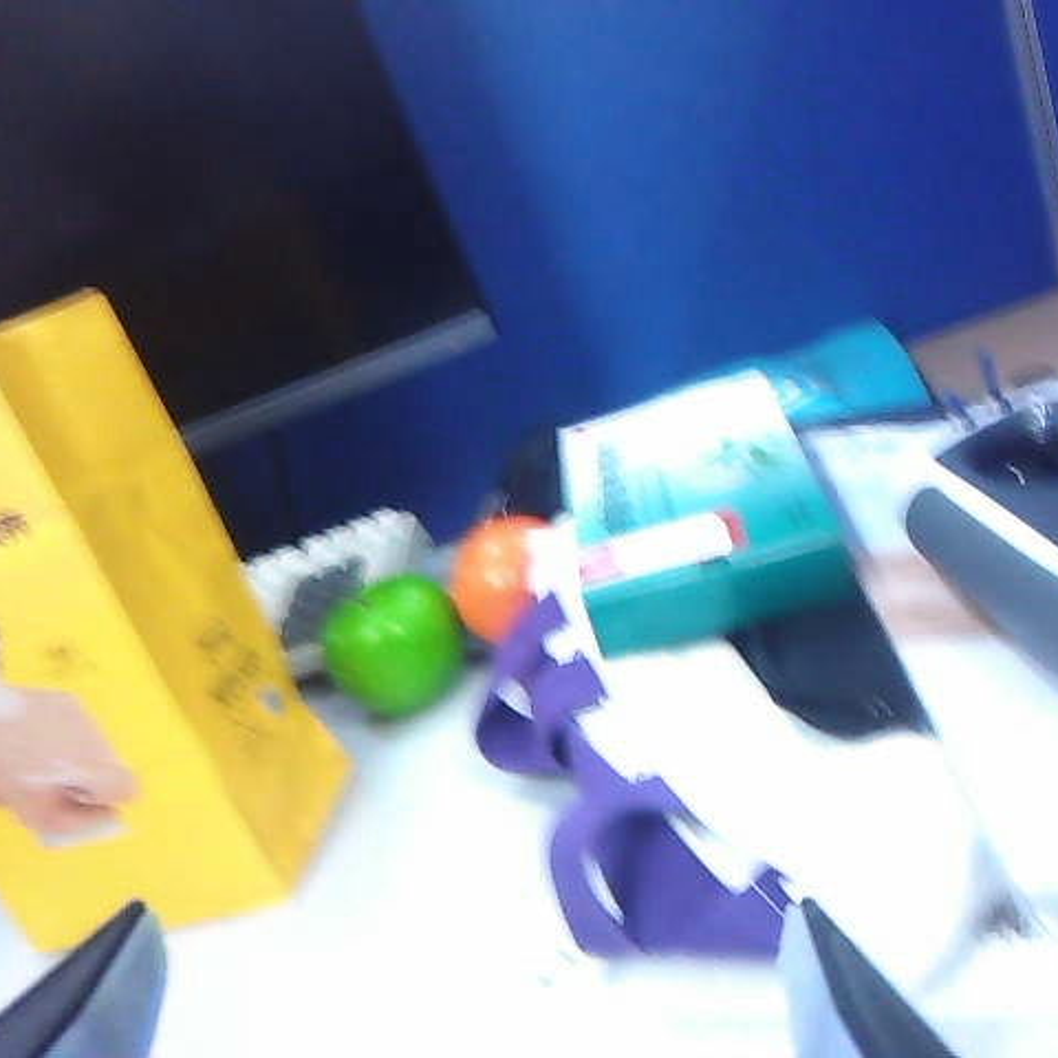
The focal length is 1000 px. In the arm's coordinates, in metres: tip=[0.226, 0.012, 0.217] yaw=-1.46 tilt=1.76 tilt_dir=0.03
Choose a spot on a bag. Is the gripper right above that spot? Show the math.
Bag: at (73, 640)
Spot straight below the gripper: below the image
Gap right in the image ≈ -0.230 m
Gap up in the image ≈ 0.293 m
Image right, in the arm's axes = (cos(yaw), sin(yaw)) = (cos(-1.46), sin(-1.46)) = (0.111, -0.994)
Image up, in the arm's axes = (-sin(yaw), cos(yaw)) = (0.994, 0.111)
Move = gap right × image right + gap up × image up = -0.230 × (0.111, -0.994) + 0.293 × (0.994, 0.111) = (0.266, 0.261) m
Goal = tip + move = (0.226, 0.012) + (0.266, 0.261) = (0.492, 0.273) m
Distance to move = √(0.266² + 0.261²) = 0.373 m
Lined up (within 0.02 m)? 0.373 ≥ 0.02, so no
